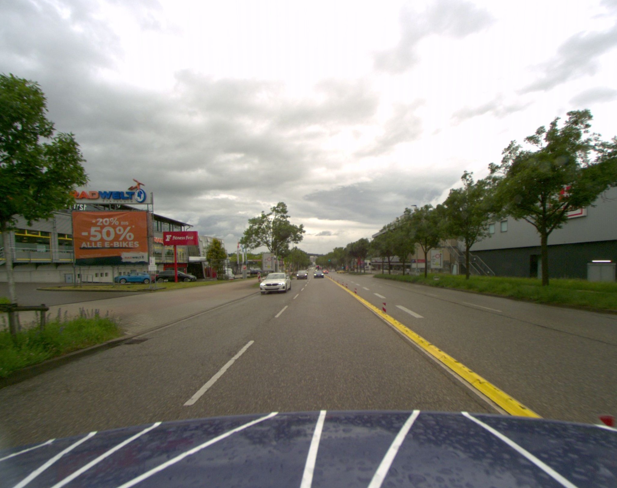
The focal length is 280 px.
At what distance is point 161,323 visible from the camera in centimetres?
938

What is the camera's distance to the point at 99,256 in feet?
66.8

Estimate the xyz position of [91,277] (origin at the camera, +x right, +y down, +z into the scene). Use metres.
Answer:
(-26.20, 4.27, 34.88)

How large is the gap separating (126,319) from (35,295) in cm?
1150

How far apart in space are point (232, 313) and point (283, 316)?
266 centimetres

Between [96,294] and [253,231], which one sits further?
[253,231]

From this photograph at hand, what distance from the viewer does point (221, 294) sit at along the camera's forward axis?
19.1 metres

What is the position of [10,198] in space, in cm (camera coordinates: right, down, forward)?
(-512, -74, 519)

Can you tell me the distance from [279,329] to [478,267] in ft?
147

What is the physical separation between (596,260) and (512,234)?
11.2 meters

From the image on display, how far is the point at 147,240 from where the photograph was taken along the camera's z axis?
2084 centimetres

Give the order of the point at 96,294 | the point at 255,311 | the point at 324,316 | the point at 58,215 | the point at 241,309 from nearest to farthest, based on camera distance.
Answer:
1. the point at 58,215
2. the point at 324,316
3. the point at 255,311
4. the point at 241,309
5. the point at 96,294

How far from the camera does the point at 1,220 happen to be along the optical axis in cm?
516

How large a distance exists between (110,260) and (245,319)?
52.2 feet

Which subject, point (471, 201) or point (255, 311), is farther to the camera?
point (471, 201)

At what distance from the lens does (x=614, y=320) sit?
8.45 metres

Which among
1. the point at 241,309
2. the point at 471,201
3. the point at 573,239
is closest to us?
the point at 241,309

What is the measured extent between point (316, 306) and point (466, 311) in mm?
6146

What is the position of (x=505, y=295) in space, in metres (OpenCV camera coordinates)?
(11.08, 2.89, 14.60)

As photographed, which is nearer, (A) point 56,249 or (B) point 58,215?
(B) point 58,215

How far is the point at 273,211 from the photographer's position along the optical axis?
110ft

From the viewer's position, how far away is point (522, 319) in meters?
8.41

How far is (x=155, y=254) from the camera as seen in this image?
21.0 metres
